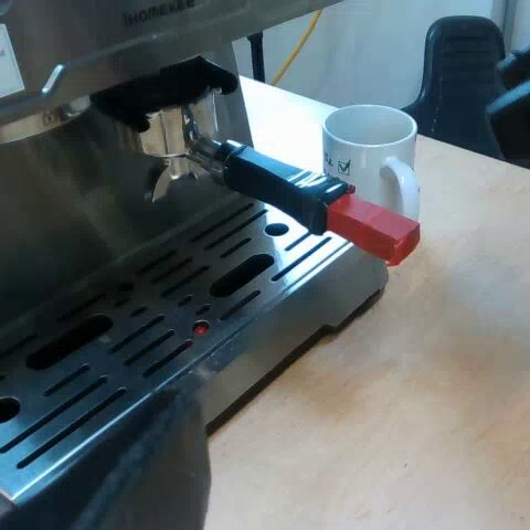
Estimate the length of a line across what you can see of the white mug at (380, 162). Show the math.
True size ~ 7.6 cm
Opposite edges: (324, 162), (413, 162)
Size in pixels = 413 - 324 = 89 px
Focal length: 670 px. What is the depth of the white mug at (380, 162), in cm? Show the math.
Depth = focal length * true size / size in pixels = 670 * 7.6 / 89 = 57.2 cm
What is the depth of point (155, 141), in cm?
37.6
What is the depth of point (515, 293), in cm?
54.5
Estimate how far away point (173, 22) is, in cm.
30.0
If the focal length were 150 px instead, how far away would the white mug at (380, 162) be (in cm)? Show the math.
Depth = focal length * true size / size in pixels = 150 * 7.6 / 89 = 12.8 cm
